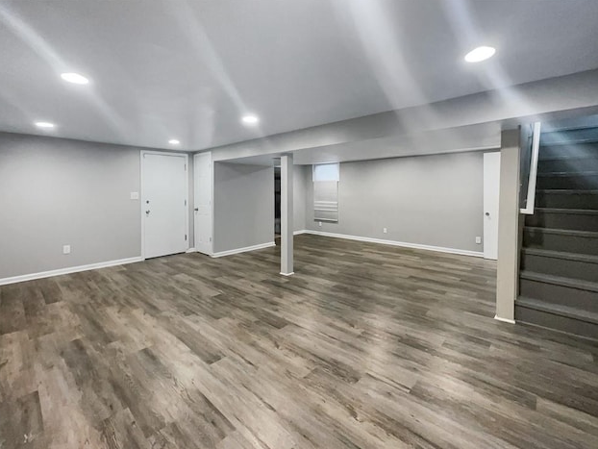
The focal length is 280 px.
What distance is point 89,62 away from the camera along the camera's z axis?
77.9 inches

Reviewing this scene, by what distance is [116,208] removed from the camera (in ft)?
17.4

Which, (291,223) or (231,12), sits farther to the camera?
(291,223)

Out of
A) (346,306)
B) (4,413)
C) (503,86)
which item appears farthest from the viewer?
(346,306)

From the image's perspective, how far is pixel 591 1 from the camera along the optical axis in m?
1.37

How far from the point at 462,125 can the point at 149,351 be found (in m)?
3.56

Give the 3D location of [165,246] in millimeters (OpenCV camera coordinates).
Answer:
(-2877, 478, 6038)

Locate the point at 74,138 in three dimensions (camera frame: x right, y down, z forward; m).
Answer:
(-3.79, -1.45, 4.73)

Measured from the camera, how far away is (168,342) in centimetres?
259

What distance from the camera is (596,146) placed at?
12.8ft

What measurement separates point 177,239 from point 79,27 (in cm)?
509

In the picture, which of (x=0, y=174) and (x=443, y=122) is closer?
(x=443, y=122)

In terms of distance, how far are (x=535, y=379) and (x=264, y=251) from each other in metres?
5.16

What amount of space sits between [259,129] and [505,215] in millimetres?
3203

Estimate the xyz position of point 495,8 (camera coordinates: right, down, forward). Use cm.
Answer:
(100, -109, 142)

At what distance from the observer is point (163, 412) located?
1758mm

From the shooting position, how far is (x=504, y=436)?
1.57 metres

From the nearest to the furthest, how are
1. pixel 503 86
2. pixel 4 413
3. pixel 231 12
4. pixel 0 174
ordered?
pixel 231 12 → pixel 4 413 → pixel 503 86 → pixel 0 174

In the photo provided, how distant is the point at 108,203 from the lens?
521 centimetres

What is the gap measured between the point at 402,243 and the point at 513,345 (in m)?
4.48

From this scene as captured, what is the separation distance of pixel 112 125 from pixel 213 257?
303cm

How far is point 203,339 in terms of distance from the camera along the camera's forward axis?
2649mm

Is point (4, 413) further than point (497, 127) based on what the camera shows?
No
